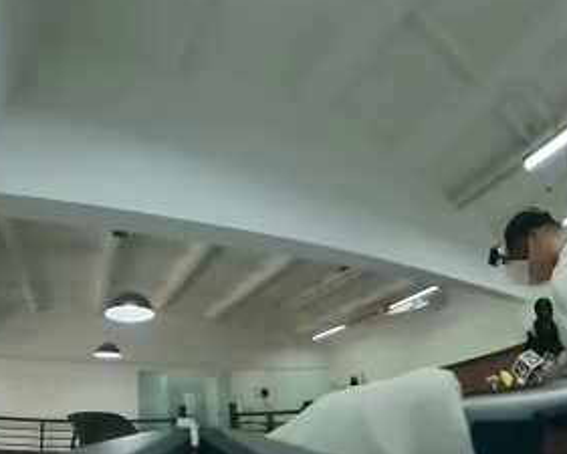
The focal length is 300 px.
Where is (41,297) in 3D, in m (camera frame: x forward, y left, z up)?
(4.799, 4.882, -1.320)

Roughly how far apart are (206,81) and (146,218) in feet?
5.31

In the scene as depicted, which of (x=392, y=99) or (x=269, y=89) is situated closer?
(x=269, y=89)

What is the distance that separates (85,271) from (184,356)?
3.41 metres

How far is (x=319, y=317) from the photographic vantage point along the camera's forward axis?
7.81 meters

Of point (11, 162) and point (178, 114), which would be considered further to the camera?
point (178, 114)

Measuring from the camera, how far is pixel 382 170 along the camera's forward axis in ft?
11.90

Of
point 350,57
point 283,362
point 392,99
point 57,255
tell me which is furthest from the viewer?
point 283,362

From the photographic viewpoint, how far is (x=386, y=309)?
7060 mm

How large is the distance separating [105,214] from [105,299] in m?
5.19

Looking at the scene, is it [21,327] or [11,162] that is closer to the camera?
[11,162]

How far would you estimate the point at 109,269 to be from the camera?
4498 millimetres

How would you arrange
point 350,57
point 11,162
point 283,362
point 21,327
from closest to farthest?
point 11,162 < point 350,57 < point 21,327 < point 283,362

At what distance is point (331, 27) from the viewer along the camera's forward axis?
2.52m

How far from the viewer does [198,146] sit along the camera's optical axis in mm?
2103

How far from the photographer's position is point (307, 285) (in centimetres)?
673.5

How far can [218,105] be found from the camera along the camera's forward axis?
249.7 cm

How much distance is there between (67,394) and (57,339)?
4.057 feet

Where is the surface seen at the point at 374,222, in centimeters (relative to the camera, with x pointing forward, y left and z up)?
(288.9, -83.5, 4.6)

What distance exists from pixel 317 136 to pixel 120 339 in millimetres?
5989

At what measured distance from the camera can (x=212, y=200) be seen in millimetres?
1864

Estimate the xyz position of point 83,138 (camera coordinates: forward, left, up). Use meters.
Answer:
(1.584, 1.167, 0.590)

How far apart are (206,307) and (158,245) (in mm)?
2927
